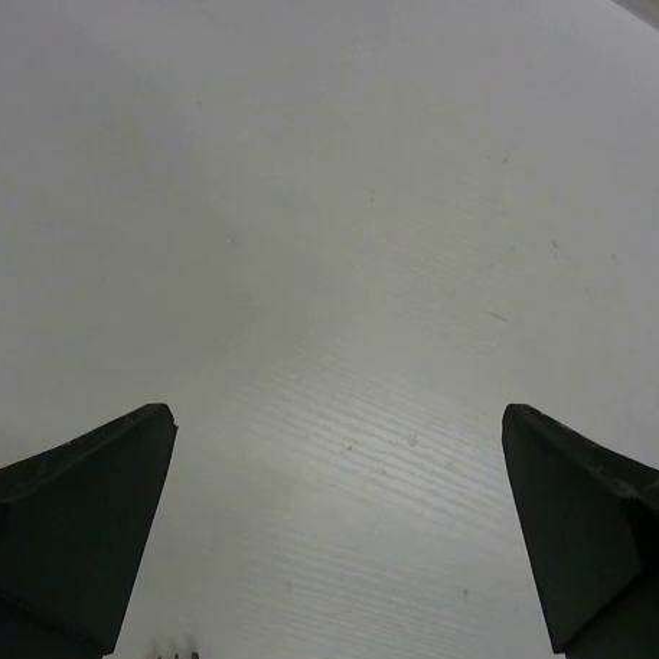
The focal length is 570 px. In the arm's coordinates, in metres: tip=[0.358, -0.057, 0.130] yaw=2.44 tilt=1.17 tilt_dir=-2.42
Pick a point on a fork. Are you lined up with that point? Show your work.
Fork: pixel (195, 656)
Where the gripper would land, going straight down: (272, 453)
Offset right in the picture ≈ -0.028 m
Offset up in the picture ≈ -0.084 m
Picture right, in the arm's axes = (cos(yaw), sin(yaw)) = (cos(2.44), sin(2.44)) = (-0.764, 0.645)
Picture up, in the arm's axes = (-sin(yaw), cos(yaw)) = (-0.645, -0.764)
Move = offset right * picture right + offset up * picture up = -0.028 * (-0.764, 0.645) + (-0.084) * (-0.645, -0.764) = (0.076, 0.046) m
Target = tip + move = (0.358, -0.057) + (0.076, 0.046) = (0.434, -0.011) m
Distance to move = sqrt(0.076^2 + 0.046^2) = 0.089 m
Lined up (within 0.02 m)? 0.089 >= 0.02, so no
